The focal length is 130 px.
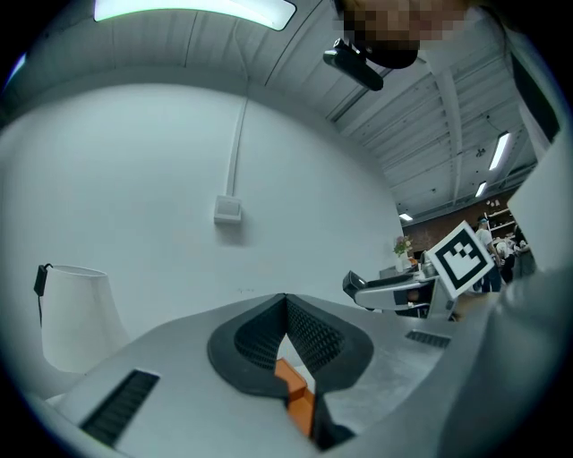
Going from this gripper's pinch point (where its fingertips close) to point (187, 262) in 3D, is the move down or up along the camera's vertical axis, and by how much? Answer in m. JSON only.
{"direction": "down", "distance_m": 0.048}

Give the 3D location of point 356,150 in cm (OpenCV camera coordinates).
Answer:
(78.9, -88.8, 129.6)

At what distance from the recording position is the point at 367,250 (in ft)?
2.767

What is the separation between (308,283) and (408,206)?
5.139m

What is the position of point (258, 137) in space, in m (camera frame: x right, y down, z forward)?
(-0.145, -0.475, 0.609)

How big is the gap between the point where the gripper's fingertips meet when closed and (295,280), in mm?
438

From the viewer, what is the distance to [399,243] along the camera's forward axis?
3.095 ft

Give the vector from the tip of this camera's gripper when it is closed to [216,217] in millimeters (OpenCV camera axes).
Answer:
(-226, -89, 281)

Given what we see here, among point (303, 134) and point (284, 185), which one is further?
point (303, 134)

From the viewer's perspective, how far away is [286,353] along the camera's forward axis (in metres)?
0.403

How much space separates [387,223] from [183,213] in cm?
156.3

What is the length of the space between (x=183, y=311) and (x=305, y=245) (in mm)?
510

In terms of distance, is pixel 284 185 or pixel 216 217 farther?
pixel 284 185

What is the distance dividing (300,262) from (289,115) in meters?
1.007

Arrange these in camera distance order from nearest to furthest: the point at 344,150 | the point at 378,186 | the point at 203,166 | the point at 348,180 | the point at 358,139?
the point at 203,166 < the point at 348,180 < the point at 344,150 < the point at 378,186 < the point at 358,139

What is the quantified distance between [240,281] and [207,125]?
689 mm

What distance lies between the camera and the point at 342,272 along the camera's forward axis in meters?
0.665

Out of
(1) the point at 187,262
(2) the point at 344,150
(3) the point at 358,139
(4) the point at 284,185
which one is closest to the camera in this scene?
(1) the point at 187,262

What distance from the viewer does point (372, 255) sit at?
2.837ft

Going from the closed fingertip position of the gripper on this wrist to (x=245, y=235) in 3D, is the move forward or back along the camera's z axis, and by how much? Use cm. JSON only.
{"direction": "forward", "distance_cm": 35.7}

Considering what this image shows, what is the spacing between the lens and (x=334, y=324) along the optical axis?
0.058 m

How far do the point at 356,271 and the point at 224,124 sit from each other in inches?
41.93

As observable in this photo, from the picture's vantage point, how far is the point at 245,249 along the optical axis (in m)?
0.454

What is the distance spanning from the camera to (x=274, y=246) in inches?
20.14

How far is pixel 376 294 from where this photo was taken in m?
0.157

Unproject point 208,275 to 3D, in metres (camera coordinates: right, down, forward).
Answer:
(-0.243, 0.142, 0.373)

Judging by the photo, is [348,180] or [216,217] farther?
[348,180]
